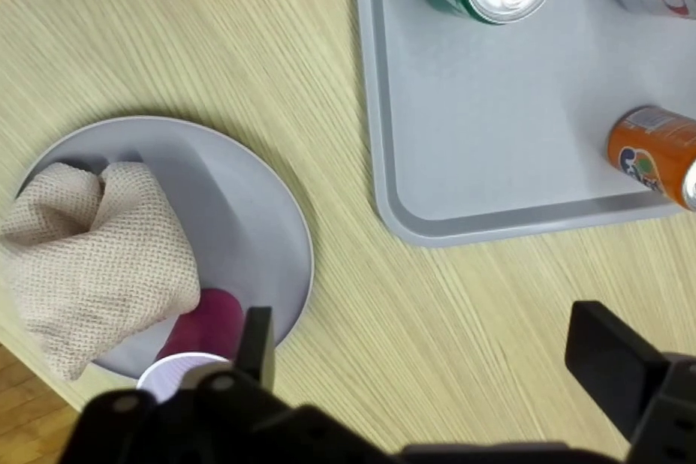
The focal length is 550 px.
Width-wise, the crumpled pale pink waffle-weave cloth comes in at 0.135 metres.
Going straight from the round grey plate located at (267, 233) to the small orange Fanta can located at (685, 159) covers 0.319 metres.
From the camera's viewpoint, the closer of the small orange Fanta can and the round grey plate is the small orange Fanta can.
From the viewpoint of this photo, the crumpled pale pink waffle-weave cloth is 0.405 metres away.
